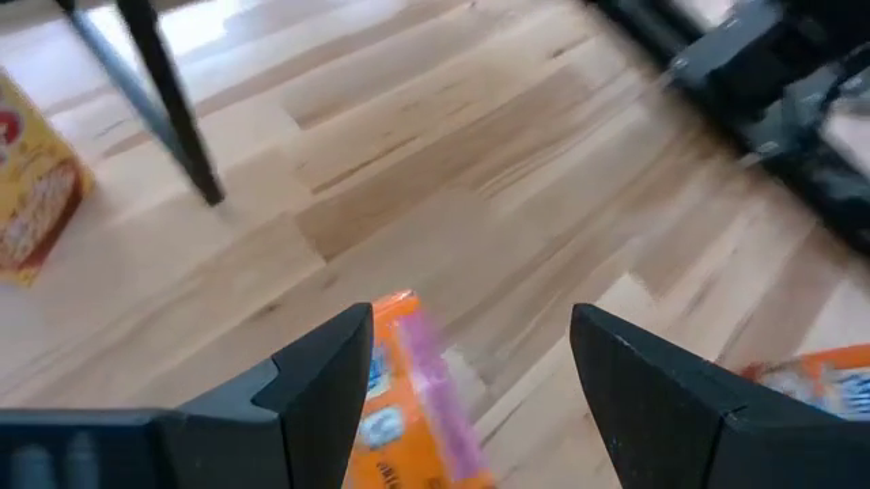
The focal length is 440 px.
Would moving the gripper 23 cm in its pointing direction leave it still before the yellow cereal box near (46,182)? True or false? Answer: false
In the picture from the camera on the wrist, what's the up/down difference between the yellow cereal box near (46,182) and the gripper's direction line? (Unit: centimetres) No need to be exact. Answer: up 1 cm
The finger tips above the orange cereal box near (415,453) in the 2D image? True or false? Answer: true
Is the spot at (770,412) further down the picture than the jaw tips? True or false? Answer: true
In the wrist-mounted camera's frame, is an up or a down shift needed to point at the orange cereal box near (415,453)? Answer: down
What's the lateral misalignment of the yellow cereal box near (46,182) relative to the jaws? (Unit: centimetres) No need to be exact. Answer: left 21 cm
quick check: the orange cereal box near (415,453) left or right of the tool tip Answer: left
